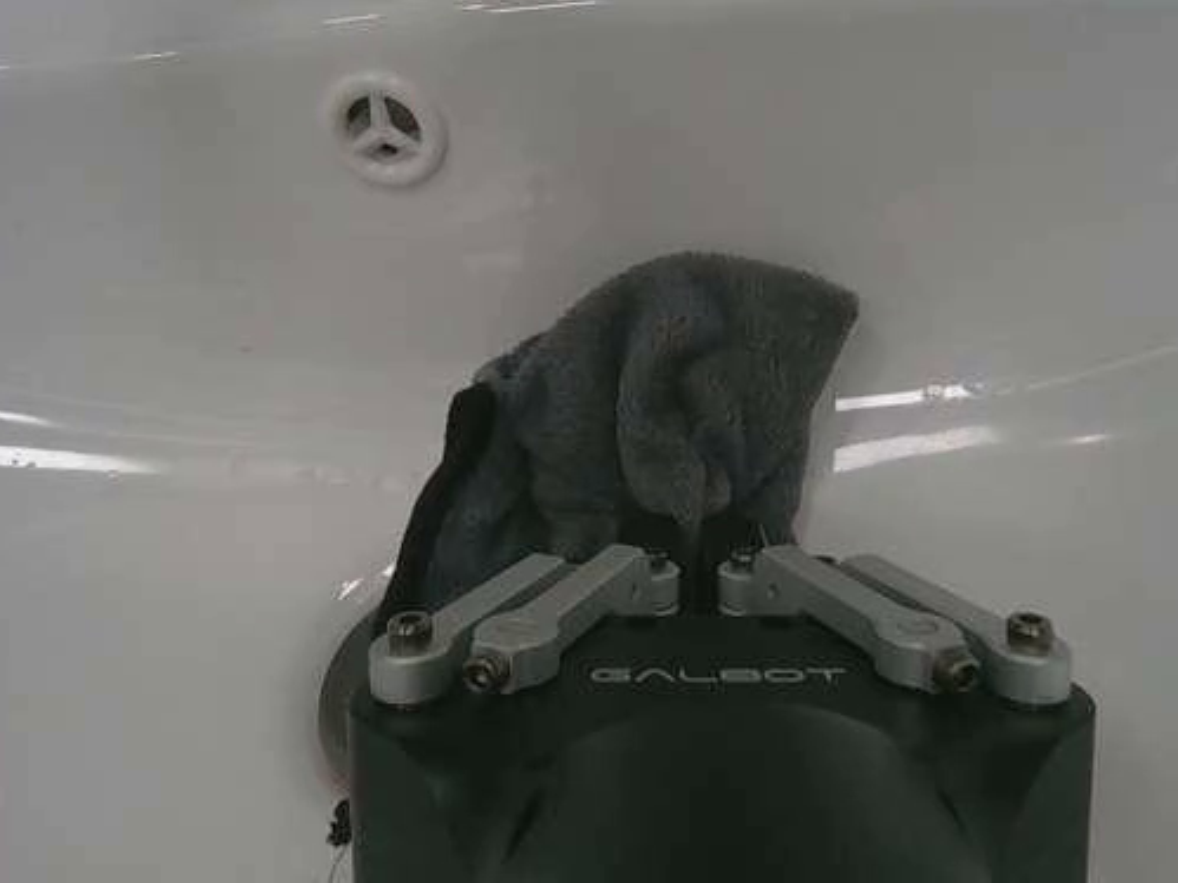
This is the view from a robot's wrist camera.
The drain at (393,133): how wide?
[A] 1.4 centimetres
[B] 2.7 centimetres

[B] 2.7 centimetres

Tell me how far into the scene the drain at (393,133) sits, measured from the camera.
[A] 14.2 centimetres
[B] 20.3 centimetres

[B] 20.3 centimetres

Distance of the grey towel at (664,400) from the lens?
[A] 18.6 centimetres
[B] 9.1 centimetres

[A] 18.6 centimetres

How far is it from the grey towel at (664,400) over to the drain at (393,133)?
[A] 2.2 centimetres
[B] 4.3 centimetres
[C] 1.1 centimetres
[D] 8.4 centimetres

[D] 8.4 centimetres

